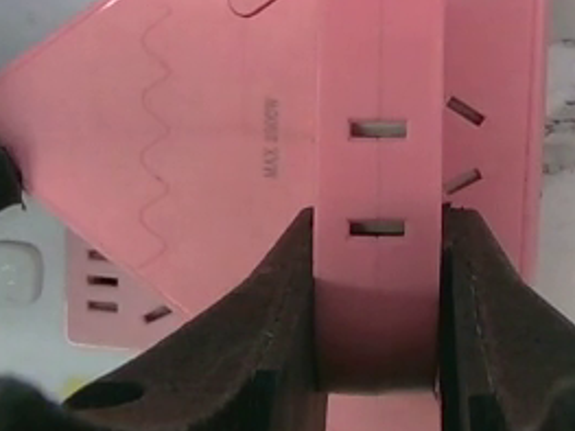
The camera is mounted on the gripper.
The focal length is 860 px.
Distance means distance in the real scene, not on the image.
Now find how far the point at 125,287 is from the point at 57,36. approx. 6.6 cm
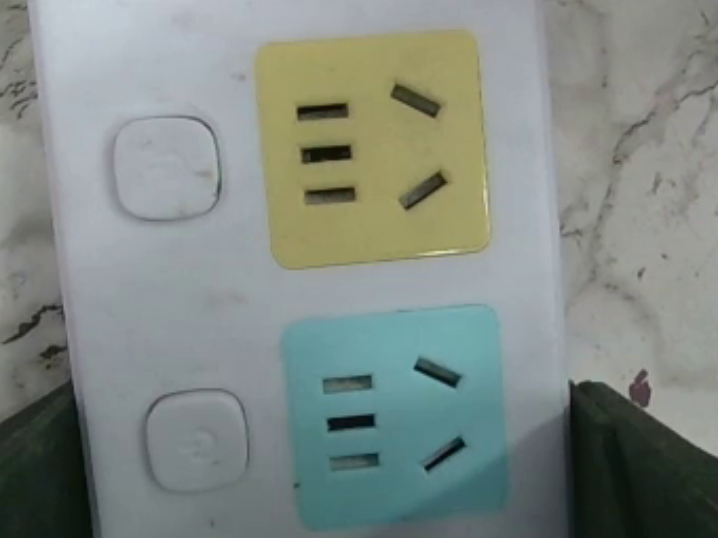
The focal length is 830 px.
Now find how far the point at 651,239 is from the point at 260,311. approx. 12.5 cm
